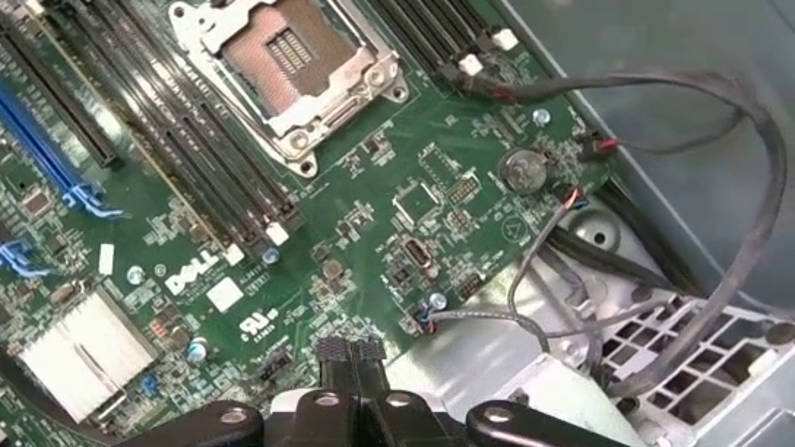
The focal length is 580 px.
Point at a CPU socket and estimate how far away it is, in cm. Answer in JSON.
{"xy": [279, 43], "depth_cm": 27.0}
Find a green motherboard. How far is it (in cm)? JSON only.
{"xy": [406, 218], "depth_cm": 27.3}
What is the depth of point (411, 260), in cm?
27.2
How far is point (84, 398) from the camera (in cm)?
25.4
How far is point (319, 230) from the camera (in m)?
0.271
